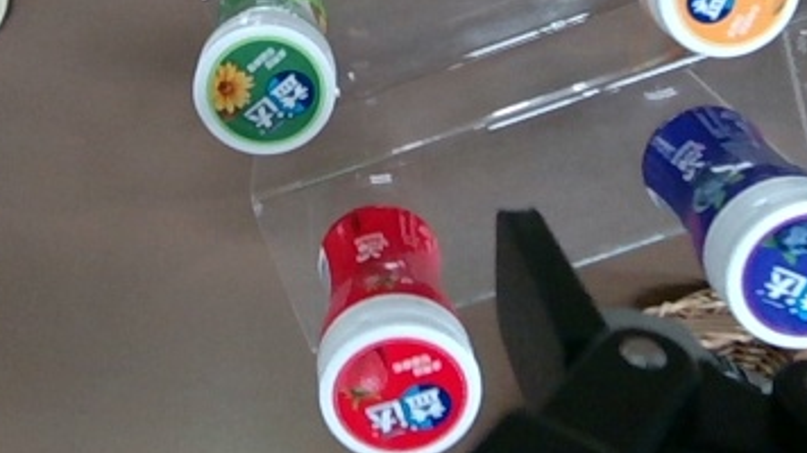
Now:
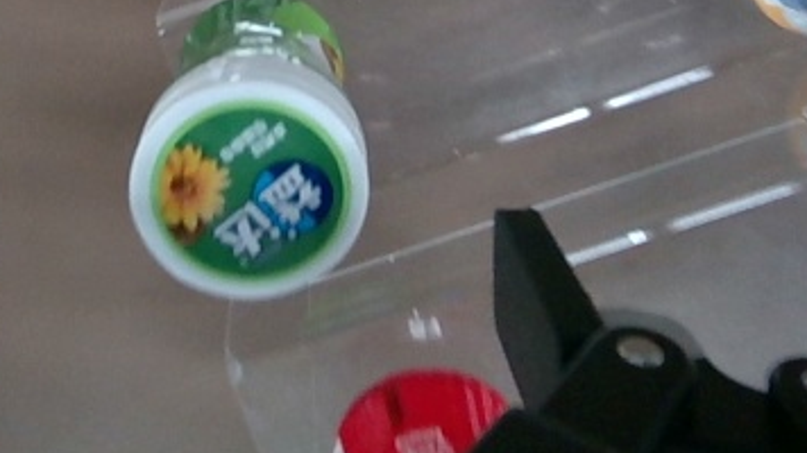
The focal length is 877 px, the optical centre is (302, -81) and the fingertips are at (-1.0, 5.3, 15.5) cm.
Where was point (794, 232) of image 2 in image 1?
[614, 115]
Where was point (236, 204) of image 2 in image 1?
[257, 98]
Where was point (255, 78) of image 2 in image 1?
[267, 23]
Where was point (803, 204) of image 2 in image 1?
[622, 98]
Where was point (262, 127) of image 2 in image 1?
[272, 51]
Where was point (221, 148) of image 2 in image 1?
[247, 64]
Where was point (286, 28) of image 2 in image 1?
out of view
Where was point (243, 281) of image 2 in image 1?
[261, 144]
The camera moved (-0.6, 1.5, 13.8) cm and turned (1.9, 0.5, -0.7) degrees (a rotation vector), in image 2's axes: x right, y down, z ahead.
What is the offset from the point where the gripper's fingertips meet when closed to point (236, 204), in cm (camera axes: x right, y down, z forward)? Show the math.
Match in image 1: (257, 98)
Lens distortion: small
With the camera's turn undone = (257, 98) rotated by (-1.9, -0.5, 0.7) degrees = (247, 128)
Shift in y = 128 - 204 = -76 px
Pixels from centre = 128 - (-81) = 209 px
Depth = (focal length * move down - pixels from centre * move ahead) / shift = (877 * 1.5 - 209 * 13.8) / (-76) = (1315.5 - 2884.2) / (-76) = -1568.7 / (-76) = 20.6 cm
Right of the camera = (x - centre x) * depth / focal length = (236 - 302) * 20.6 / 877 = -1.6 cm
Down from the camera = (y - centre y) * depth / focal length = (204 - (-81)) * 20.6 / 877 = 6.7 cm
From the fingertips = (right, down, depth) - fingertips = (-1.6, 6.7, 20.6) - (-1.0, 5.3, 15.5) = (-0.6, 1.4, 5.1) cm
Would the fingertips close on that exact spot? no
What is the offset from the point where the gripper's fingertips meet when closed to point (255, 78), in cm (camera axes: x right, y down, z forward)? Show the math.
Match in image 1: (267, 23)
Lens distortion: small
With the camera's turn undone = (267, 23) rotated by (-1.9, -0.5, 0.7) degrees = (258, 52)
Shift in y = 52 - 78 = -26 px
Pixels from centre = 52 - (-81) = 133 px
Depth = (focal length * move down - pixels from centre * move ahead) / shift = (877 * 1.5 - 133 * 13.8) / (-26) = (1315.5 - 1835.4) / (-26) = -519.9 / (-26) = 20.0 cm
Right of the camera = (x - centre x) * depth / focal length = (255 - 302) * 20.0 / 877 = -1.1 cm
Down from the camera = (y - centre y) * depth / focal length = (78 - (-81)) * 20.0 / 877 = 3.6 cm
From the fingertips = (right, down, depth) - fingertips = (-1.1, 3.6, 20.0) - (-1.0, 5.3, 15.5) = (-0.1, -1.7, 4.5) cm
Would the fingertips close on that exact spot? no
